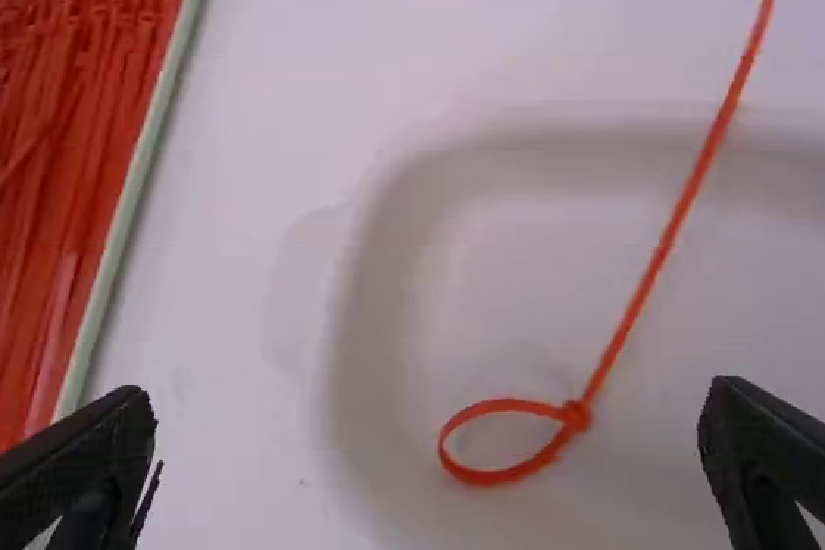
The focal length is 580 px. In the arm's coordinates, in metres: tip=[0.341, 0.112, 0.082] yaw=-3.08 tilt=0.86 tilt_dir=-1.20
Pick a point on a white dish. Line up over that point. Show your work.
White dish: pixel (396, 213)
Spot straight below the gripper: (546, 416)
Error right in the image ≈ -0.045 m
Error up in the image ≈ 0.071 m
Image right, in the arm's axes = (cos(yaw), sin(yaw)) = (cos(-3.08), sin(-3.08)) = (-0.998, -0.062)
Image up, in the arm's axes = (-sin(yaw), cos(yaw)) = (0.062, -0.998)
Move = error right × image right + error up × image up = -0.045 × (-0.998, -0.062) + 0.071 × (0.062, -0.998) = (0.049, -0.068) m
Goal = tip + move = (0.341, 0.112) + (0.049, -0.068) = (0.390, 0.044) m
Length of the move = √(0.049² + (-0.068)²) = 0.084 m
Lined up before the move (within 0.02 m)? 0.084 ≥ 0.02, so no
